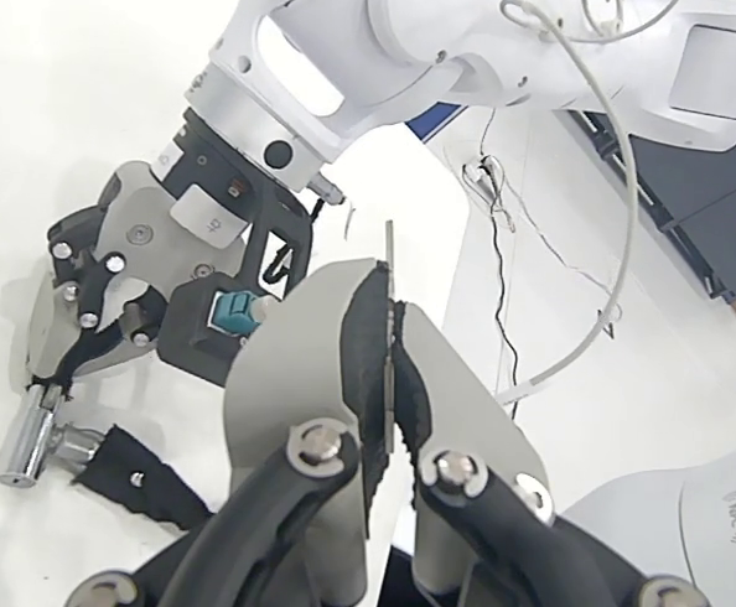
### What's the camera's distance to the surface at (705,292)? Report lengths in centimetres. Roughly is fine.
~427 centimetres.

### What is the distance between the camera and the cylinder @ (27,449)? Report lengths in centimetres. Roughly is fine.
~29 centimetres.

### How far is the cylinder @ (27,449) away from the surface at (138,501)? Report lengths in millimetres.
~61 millimetres.

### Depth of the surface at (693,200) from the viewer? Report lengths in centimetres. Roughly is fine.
~389 centimetres.

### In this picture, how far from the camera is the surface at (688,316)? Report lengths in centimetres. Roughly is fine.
~372 centimetres.

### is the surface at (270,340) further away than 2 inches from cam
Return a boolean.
True

